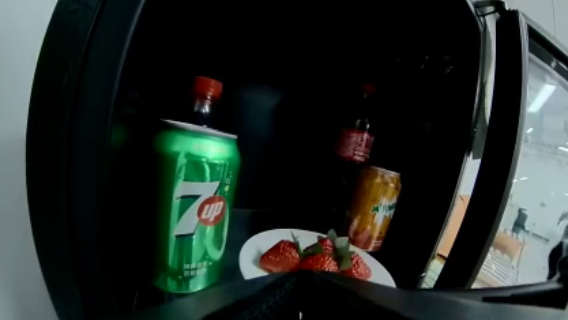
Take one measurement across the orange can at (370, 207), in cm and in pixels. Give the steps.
Physical span ≈ 5.5 cm
Edges: (352, 203), (393, 214)
Apparent span = √((393 - 352)² + (214 - 203)²) = 42 px
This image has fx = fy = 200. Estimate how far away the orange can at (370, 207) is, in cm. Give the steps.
Depth = focal length × physical span / apparent span = 200 × 5.5 / 42 = 26.2 cm
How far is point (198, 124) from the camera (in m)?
0.171
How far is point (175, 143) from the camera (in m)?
0.099
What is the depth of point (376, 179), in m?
0.243
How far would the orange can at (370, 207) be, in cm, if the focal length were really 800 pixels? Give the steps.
Depth = focal length × physical span / apparent span = 800 × 5.5 / 42 = 104.8 cm
